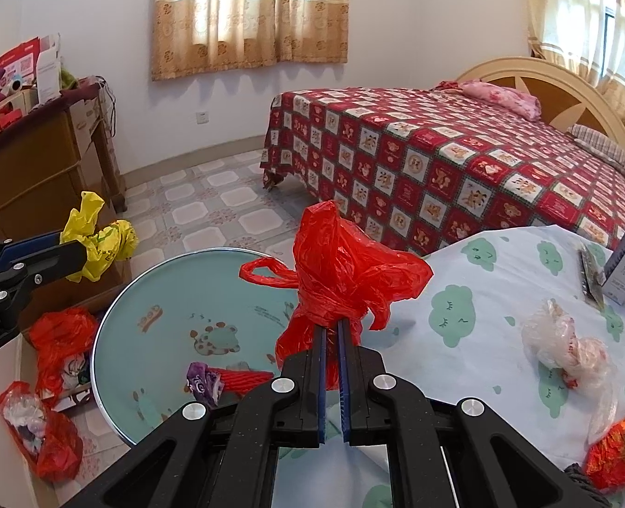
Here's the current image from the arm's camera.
Tell me the distance from the camera to the spot at pixel (249, 247). (Unit: m)
About 1.26 m from the camera.
Depth estimate for the spot at pixel (346, 169), please. (Unit: m)
1.00 m.
Need the closer of the spot at pixel (334, 187) and the spot at pixel (437, 95) to the camera.
The closer one is the spot at pixel (334, 187).
I need the actual distance from the spot at pixel (334, 187) to the spot at pixel (437, 95), not the on-screen one. (Unit: m)
That's roughly 1.15 m.
Depth to the spot at pixel (287, 104), please. (Unit: m)
Its depth is about 1.18 m.
How far is the spot at pixel (141, 53) from me, looking through this camera, in m?
The camera is 1.25 m from the spot at pixel (141, 53).
